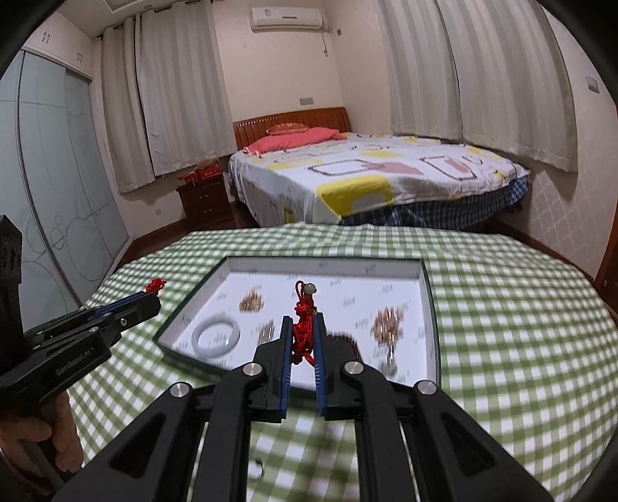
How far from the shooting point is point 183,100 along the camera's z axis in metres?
1.74

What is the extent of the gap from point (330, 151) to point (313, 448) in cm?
134.9

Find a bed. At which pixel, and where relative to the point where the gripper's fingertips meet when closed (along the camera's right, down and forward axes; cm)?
(367, 173), offset (19.6, -30.5, 51.5)

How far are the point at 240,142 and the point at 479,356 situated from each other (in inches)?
101.70

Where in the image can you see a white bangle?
[215,337]

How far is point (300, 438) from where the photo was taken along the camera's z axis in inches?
6.74

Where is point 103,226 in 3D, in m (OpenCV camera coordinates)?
(-1.810, -0.354, 1.586)

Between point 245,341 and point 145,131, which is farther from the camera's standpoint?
point 145,131

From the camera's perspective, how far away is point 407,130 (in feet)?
5.49

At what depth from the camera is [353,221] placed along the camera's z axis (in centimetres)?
60.3

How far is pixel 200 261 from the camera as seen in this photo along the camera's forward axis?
0.49 m

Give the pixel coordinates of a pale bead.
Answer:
(311,287)

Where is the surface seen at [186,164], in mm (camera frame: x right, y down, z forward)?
(-1173, -1036, 2076)

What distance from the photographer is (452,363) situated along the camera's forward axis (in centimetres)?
20.0

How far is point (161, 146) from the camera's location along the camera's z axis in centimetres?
184.2

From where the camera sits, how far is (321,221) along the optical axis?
0.59 meters

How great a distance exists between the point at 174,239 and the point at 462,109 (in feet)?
8.85

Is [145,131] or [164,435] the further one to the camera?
[145,131]

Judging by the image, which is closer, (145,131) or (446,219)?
(446,219)

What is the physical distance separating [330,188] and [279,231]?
170 millimetres
